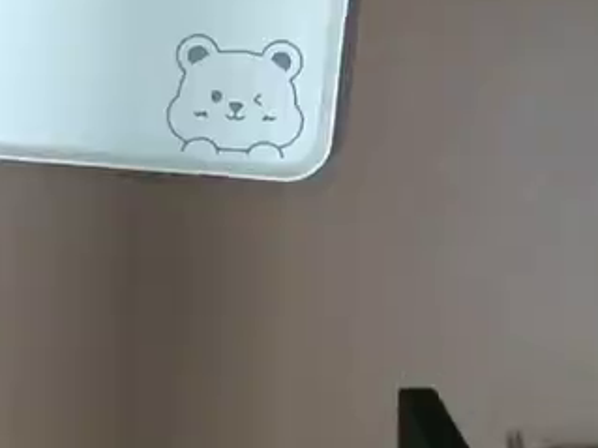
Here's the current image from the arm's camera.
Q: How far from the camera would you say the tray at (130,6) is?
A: 20.0 in
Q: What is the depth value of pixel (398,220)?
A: 22.8 in
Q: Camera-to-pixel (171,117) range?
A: 21.2 in
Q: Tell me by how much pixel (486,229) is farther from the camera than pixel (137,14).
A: 3.1 in
